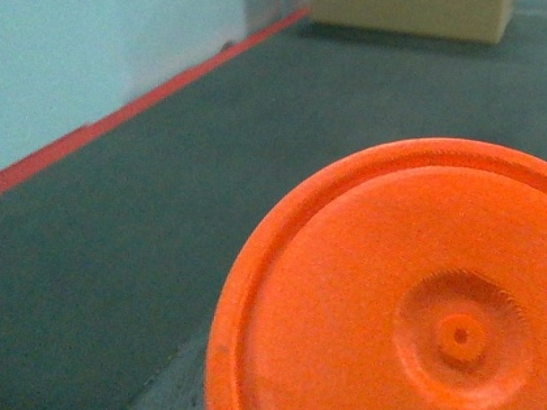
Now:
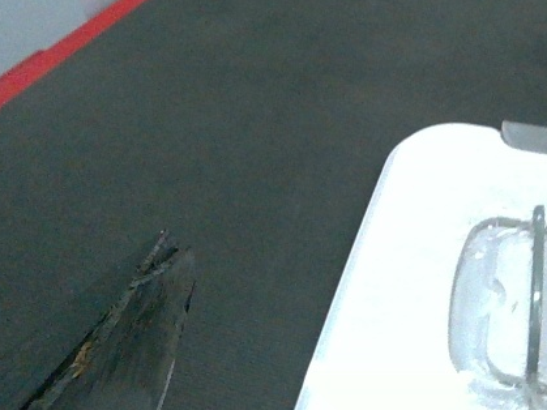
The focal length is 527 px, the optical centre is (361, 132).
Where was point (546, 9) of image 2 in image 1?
[489, 113]
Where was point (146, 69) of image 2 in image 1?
[171, 141]
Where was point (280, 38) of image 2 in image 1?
[278, 124]
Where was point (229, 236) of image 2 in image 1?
[232, 251]
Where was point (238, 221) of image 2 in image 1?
[239, 242]
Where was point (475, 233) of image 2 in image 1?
hidden
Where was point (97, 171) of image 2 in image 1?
[132, 206]
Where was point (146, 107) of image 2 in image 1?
[171, 166]
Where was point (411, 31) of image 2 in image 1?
[382, 124]
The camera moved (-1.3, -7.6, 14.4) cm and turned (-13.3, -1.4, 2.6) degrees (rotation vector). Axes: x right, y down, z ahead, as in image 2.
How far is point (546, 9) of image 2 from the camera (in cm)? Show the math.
Same point in image 1: (489, 113)
Lens distortion: small
Without the rotation = (489, 113) rotated by (13.3, 1.4, -2.6) degrees = (504, -20)
Parallax in x = 504 − 546 = -42 px
Pixels from centre = 504 − 361 = 143 px
Depth = (focal length × move right − pixels from centre × move ahead) ÷ parallax = (527 × (-1.3) − 143 × 14.4) ÷ (-42) = (-685.1 − 2059.2) ÷ (-42) = -2744.3 ÷ (-42) = 65.3 cm
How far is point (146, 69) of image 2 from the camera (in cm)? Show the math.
Same point in image 1: (171, 141)
Lens distortion: small
Without the rotation = (171, 141) rotated by (13.3, 1.4, -2.6) degrees = (179, 26)
Parallax in y = 26 − 69 = -43 px
Pixels from centre = 26 − 132 = -106 px
Depth = (focal length × move down − pixels from centre × move ahead) ÷ parallax = (527 × (-7.6) − (-106) × 14.4) ÷ (-43) = (-4005.2 − (-1526.4)) ÷ (-43) = -2478.8 ÷ (-43) = 57.6 cm
